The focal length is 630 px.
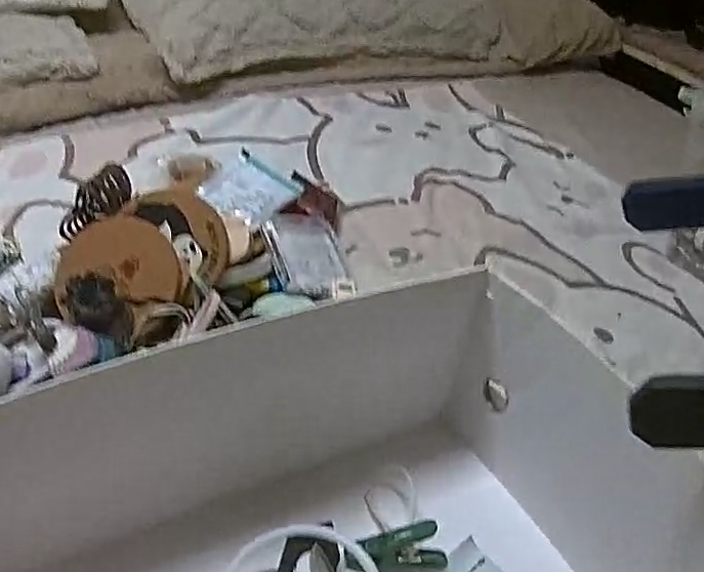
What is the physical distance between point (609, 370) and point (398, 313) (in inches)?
4.34

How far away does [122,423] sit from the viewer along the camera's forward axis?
10.05 inches

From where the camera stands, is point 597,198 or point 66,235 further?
point 597,198

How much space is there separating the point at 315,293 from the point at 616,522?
292 millimetres

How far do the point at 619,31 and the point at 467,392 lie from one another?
1.337 m

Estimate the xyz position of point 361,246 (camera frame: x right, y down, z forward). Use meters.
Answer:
(0.009, -0.038, 0.597)

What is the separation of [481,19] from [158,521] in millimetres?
1152

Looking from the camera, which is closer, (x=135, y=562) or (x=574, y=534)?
(x=135, y=562)

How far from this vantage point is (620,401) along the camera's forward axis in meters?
0.285

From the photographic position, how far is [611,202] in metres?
0.778

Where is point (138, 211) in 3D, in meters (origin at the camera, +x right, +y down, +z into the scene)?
(-0.161, -0.063, 0.471)

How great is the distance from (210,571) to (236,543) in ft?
0.071

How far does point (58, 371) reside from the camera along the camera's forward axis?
0.345 metres

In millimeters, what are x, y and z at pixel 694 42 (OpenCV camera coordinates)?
(834, -650, 1302)

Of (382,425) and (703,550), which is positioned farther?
(382,425)

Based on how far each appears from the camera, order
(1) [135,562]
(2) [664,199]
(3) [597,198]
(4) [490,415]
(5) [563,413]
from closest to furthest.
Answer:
(2) [664,199]
(1) [135,562]
(5) [563,413]
(4) [490,415]
(3) [597,198]

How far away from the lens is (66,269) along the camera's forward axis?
1.457 ft

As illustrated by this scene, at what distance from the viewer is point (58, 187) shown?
25.04 inches

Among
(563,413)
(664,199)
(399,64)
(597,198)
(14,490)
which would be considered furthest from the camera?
(399,64)

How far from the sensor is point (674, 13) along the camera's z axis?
130.4 cm

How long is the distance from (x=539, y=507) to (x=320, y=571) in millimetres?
149

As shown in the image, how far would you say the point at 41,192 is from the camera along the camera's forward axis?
624 mm

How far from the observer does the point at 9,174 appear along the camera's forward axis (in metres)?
0.656
